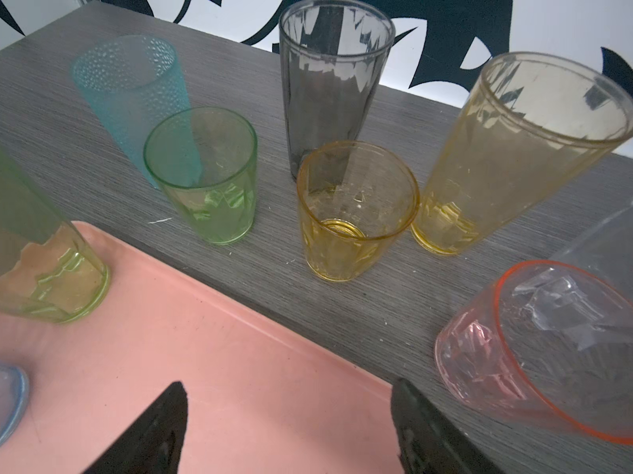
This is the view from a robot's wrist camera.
(1) How far from the camera would you say the surface at 403,383 is?
Solution: Around 86 mm.
(2) Farther one, the surface at 498,203 or the surface at 536,40?
Solution: The surface at 536,40.
(3) Estimate how far the surface at 109,189 lies from the surface at 183,337 in the physical scene.
Solution: Around 186 mm.
(4) Note to self: check how much farther the surface at 109,189 is from the camera than the surface at 3,340.
Solution: Around 83 mm.
(5) Need the closer of the surface at 405,426 and the surface at 183,337 to the camera.
Solution: The surface at 405,426.
